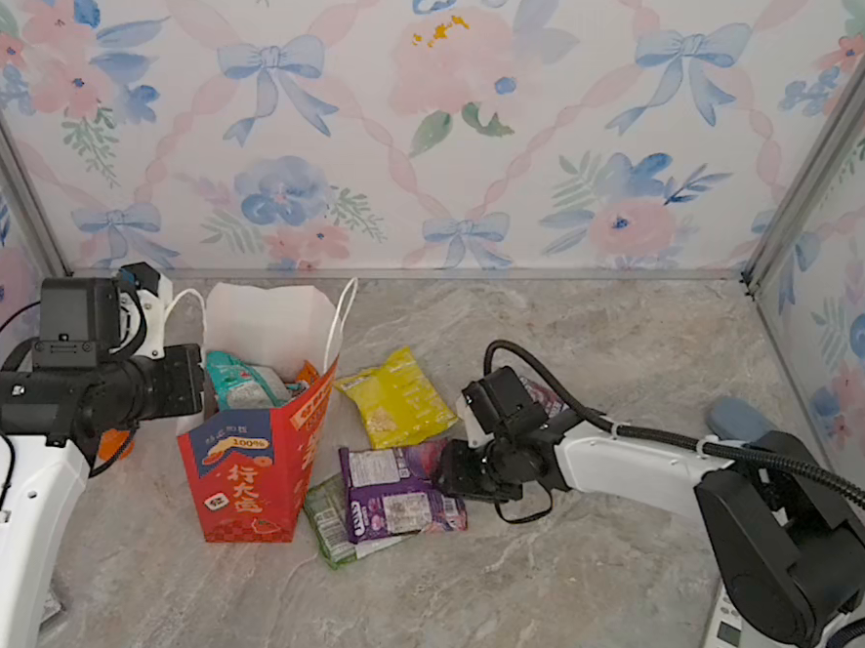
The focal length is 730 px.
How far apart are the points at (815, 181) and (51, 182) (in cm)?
115.5
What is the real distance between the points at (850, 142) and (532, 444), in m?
0.717
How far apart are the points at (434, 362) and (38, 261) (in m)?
0.673
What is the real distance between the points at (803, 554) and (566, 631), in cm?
40.6
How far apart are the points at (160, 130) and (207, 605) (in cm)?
66.1
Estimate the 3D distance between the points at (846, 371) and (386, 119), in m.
0.756
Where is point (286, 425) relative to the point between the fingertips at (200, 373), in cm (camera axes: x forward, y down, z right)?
-1.5, 5.4, 9.3
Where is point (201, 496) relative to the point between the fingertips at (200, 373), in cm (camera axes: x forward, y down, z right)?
4.8, 14.1, -1.0
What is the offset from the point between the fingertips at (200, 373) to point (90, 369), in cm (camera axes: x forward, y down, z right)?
-21.4, -1.0, -3.7
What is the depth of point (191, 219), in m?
1.183
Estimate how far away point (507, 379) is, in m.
0.791
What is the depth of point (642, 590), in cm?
89.6
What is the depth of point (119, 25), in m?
0.940
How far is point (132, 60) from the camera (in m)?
0.978
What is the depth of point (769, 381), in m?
1.101
